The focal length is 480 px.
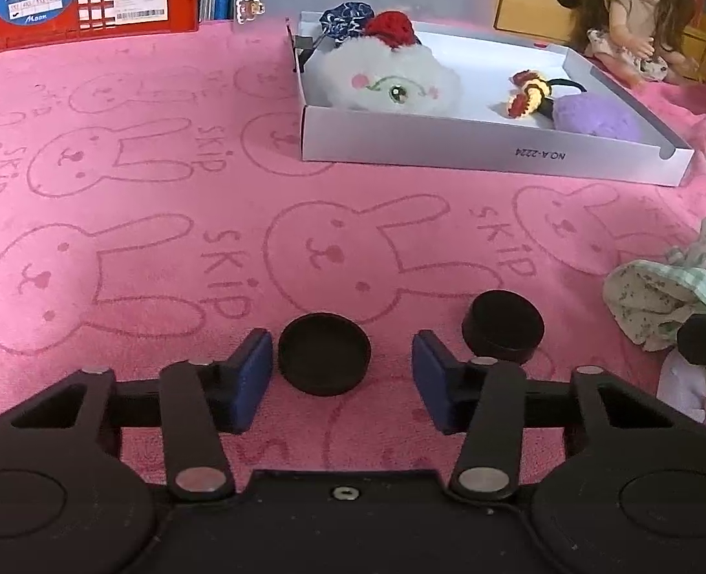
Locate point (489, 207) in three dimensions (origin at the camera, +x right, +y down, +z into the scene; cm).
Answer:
(7.5, -4.2, 25.5)

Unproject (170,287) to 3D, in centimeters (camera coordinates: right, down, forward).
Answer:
(-7.5, 0.1, 18.9)

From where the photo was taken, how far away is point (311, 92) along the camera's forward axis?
0.264 metres

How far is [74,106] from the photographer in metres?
0.288

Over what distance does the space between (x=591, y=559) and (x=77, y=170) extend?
0.280 meters

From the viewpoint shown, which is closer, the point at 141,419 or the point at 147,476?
the point at 141,419

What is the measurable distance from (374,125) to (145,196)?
0.422 ft

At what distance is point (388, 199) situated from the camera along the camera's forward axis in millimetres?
249

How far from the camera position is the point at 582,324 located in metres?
0.202

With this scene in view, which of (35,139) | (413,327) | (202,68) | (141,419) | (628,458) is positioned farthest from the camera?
(202,68)

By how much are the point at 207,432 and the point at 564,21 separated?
2.228 feet

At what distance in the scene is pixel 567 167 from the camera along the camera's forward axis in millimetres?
284

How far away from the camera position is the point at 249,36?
42.3cm

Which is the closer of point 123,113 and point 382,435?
point 382,435

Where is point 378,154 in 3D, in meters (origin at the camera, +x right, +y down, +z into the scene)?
(0.015, -0.075, 0.265)

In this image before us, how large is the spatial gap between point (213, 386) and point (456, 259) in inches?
5.93

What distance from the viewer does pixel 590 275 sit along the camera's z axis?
227mm

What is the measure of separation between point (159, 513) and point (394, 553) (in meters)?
0.031

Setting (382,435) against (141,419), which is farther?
(382,435)

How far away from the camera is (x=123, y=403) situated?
8.9 centimetres

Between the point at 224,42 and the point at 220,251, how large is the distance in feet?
0.983

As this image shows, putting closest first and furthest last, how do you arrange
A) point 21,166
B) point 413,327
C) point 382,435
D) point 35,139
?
point 382,435
point 413,327
point 21,166
point 35,139

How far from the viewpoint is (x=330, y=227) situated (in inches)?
8.94
